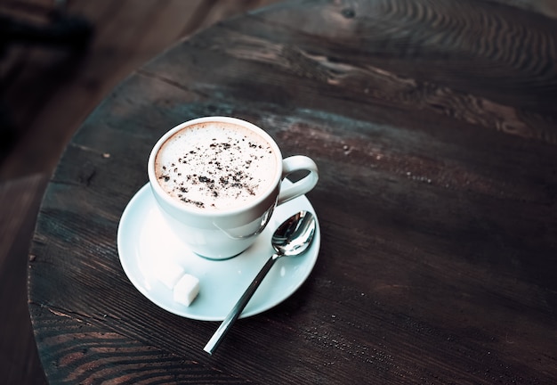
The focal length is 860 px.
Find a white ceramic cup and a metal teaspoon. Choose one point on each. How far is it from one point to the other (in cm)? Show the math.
White ceramic cup: pixel (231, 220), depth ~ 57.7 cm
Metal teaspoon: pixel (283, 247), depth ~ 63.6 cm
Difference across the image ~ 4.1 cm
Depth difference = 63.6 - 57.7 = 5.9 cm
Distance = sqrt(difference across the image**2 + depth difference**2) = sqrt(4.1**2 + 5.9**2) = 7.2 cm
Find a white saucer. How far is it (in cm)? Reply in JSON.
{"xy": [210, 274], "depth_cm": 62.5}
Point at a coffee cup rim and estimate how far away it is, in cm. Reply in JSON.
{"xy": [202, 210], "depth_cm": 57.4}
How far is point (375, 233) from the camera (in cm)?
67.0
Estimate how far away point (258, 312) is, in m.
0.60
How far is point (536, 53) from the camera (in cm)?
81.8
